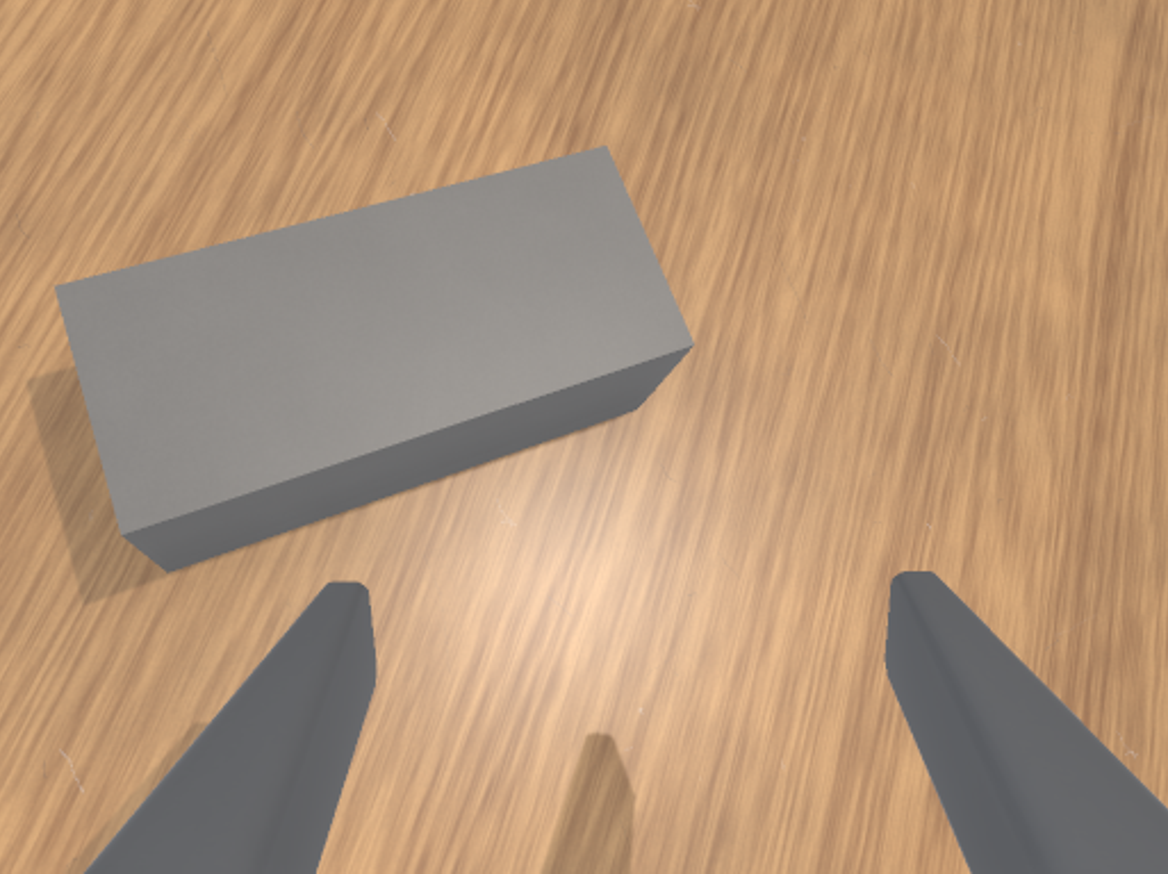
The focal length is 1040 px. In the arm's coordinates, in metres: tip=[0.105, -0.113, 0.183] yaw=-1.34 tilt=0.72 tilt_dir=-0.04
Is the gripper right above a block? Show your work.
Block: pixel (367, 351)
Where the gripper would land if lowered vertically: (525, 663)
Offset right in the picture ~ -0.036 m
Offset up in the picture ~ 0.053 m
Picture right, in the arm's axes = (cos(yaw), sin(yaw)) = (cos(-1.34), sin(-1.34)) = (0.229, -0.973)
Picture up, in the arm's axes = (-sin(yaw), cos(yaw)) = (0.973, 0.229)
Move = offset right * picture right + offset up * picture up = -0.036 * (0.229, -0.973) + 0.053 * (0.973, 0.229) = (0.043, 0.047) m
Goal = tip + move = (0.105, -0.113) + (0.043, 0.047) = (0.148, -0.066) m
Distance to move = sqrt(0.043**2 + 0.047**2) = 0.064 m
Lined up (within 0.02 m)? 0.064 >= 0.02, so no
